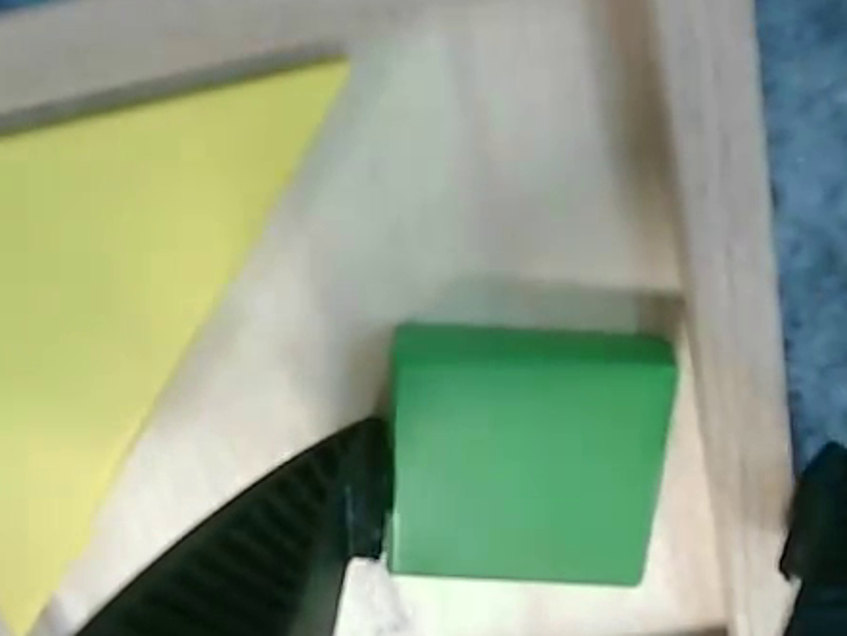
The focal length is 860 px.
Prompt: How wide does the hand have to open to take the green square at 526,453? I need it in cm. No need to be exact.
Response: 3 centimeters.

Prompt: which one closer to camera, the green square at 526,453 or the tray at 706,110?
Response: The tray.

